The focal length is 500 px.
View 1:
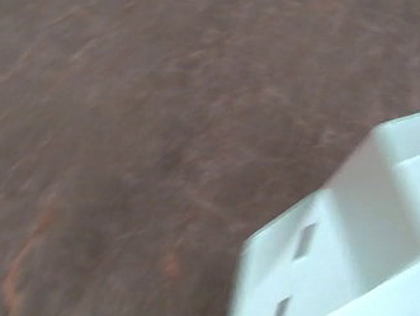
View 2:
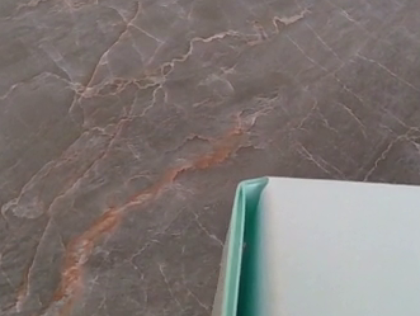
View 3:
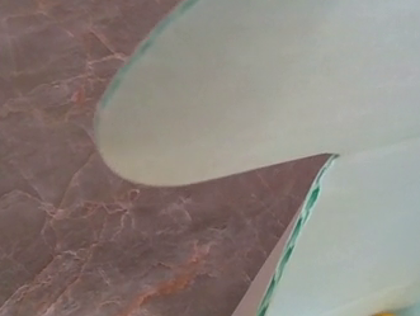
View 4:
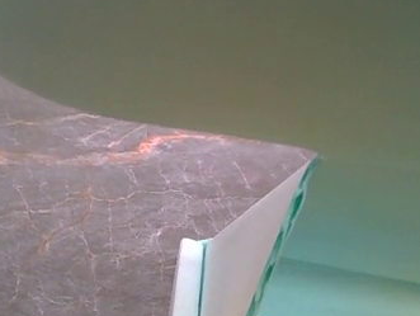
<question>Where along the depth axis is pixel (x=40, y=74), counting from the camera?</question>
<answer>The camera is 0.064 m from pixel (x=40, y=74).</answer>
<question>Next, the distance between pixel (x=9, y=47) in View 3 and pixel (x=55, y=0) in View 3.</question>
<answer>I'd say 0.035 m.</answer>
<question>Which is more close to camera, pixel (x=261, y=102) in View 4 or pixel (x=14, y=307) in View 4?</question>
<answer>Going with pixel (x=261, y=102) in View 4.</answer>
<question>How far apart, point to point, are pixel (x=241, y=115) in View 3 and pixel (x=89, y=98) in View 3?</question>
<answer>~0.167 m</answer>
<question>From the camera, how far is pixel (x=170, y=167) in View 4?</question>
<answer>Maybe 0.249 m.</answer>
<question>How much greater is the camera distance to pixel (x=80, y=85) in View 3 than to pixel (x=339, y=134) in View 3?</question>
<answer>About 0.146 m further away.</answer>
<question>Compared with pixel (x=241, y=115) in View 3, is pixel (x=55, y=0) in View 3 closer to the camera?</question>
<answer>No.</answer>
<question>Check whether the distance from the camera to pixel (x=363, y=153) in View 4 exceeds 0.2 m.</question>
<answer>No.</answer>
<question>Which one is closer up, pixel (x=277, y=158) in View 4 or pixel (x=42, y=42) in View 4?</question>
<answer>I'd say pixel (x=42, y=42) in View 4.</answer>
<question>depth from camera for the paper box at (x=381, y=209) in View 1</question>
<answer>It's 0.170 m away.</answer>
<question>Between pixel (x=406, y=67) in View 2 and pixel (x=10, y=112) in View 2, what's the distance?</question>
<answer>roughly 0.150 m</answer>
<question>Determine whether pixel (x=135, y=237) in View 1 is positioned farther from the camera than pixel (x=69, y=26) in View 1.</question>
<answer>No.</answer>
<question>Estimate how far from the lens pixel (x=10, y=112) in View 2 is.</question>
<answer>Depth: 0.180 m.</answer>
